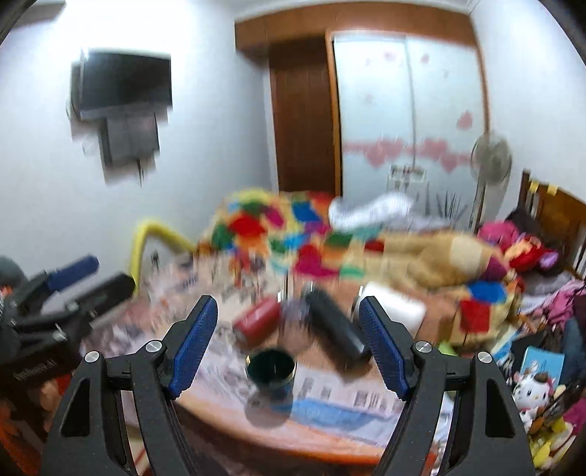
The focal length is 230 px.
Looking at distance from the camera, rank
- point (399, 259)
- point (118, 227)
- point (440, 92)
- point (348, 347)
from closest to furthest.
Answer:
point (348, 347)
point (399, 259)
point (118, 227)
point (440, 92)

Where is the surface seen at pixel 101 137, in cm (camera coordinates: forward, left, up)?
(89.6, 108.9, 58.6)

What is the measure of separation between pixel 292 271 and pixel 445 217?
1923 mm

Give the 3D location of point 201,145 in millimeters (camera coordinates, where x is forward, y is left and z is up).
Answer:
(1758, 774, 786)

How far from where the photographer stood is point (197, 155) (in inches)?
68.46

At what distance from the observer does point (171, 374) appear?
0.064 metres

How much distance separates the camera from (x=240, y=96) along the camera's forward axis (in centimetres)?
216.1

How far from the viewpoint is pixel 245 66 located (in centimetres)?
212.1

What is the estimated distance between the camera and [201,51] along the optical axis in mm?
1450

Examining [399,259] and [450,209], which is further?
[450,209]

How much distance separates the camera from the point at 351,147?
2066 millimetres

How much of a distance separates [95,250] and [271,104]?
2.633m

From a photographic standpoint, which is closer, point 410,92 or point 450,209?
point 410,92

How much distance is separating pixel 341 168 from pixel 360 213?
47.16 inches

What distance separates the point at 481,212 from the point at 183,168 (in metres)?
2.692

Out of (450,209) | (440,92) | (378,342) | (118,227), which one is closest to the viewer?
(378,342)

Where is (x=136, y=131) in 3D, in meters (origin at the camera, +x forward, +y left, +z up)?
(1.066, 0.943, 0.655)

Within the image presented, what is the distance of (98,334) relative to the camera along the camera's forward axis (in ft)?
1.631

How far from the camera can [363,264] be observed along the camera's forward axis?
0.799 metres

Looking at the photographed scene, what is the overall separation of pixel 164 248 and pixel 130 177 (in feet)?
1.892

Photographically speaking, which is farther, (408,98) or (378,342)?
(408,98)

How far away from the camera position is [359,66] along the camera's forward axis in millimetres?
1676

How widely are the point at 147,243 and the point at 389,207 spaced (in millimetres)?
1484
